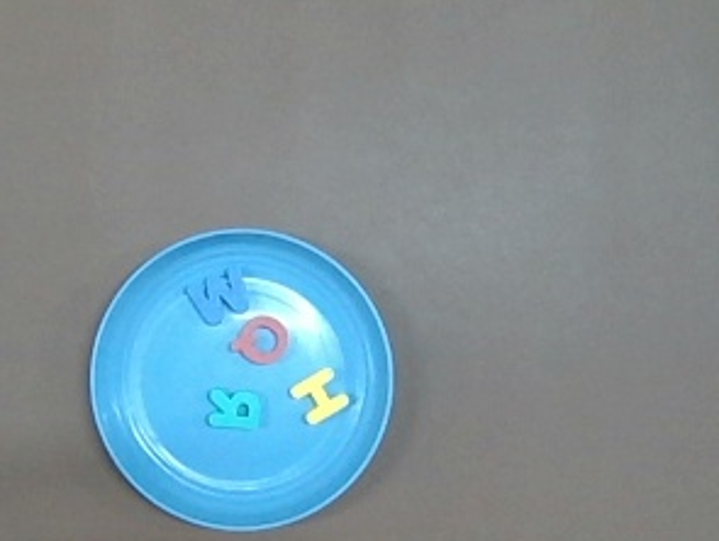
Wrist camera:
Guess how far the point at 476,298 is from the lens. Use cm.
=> 64.8 centimeters
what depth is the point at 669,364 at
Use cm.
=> 65.8 centimeters
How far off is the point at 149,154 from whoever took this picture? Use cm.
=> 63.2 centimeters
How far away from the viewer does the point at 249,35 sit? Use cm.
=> 64.2 centimeters
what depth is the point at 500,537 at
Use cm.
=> 64.2 centimeters
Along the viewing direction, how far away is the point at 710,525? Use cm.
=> 65.5 centimeters
